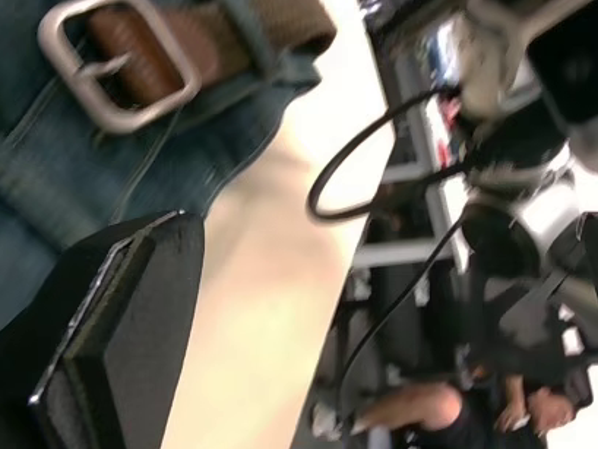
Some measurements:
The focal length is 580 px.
What is the distance between the camera and the spot at pixel (274, 278)? Use a full sentence.

The distance from the camera to the spot at pixel (274, 278) is 299 millimeters.

What's the distance to the spot at pixel (288, 68) from the camera position? Use a full sentence.

Seen from the camera, the spot at pixel (288, 68) lies at a depth of 289 millimeters.

Taking 300 millimeters as the threshold, is the spot at pixel (72, 44) beyond it from the camera? Answer yes or no.

no

Tell me: the spot at pixel (135, 259) or the spot at pixel (106, 0), which is nearer the camera? Use a full sentence.

In the depth comparison of the spot at pixel (135, 259) and the spot at pixel (106, 0), the closer one is the spot at pixel (135, 259).

Please report the distance between the lens and the spot at pixel (88, 228). Tell me briefly.

The spot at pixel (88, 228) sits 188 millimeters from the camera.

the depth at the spot at pixel (103, 223)? Use a full sentence.

The z-distance from the camera to the spot at pixel (103, 223) is 196 millimeters.

Based on this photo, what's the distance between the spot at pixel (274, 278) and the spot at pixel (103, 223)? Use a full sentence.

The estimated distance from the spot at pixel (103, 223) to the spot at pixel (274, 278) is 119 millimeters.

I want to know how far the spot at pixel (288, 68) is from the spot at pixel (106, 0). Use a full sentence.

Measured point to point, the spot at pixel (288, 68) and the spot at pixel (106, 0) are 116 millimeters apart.

